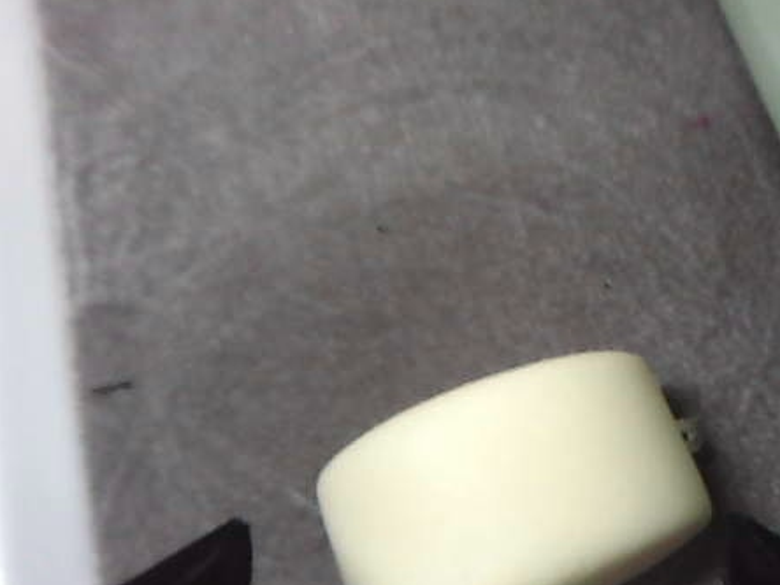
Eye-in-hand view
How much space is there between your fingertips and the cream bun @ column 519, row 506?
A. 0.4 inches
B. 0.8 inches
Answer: A. 0.4 inches
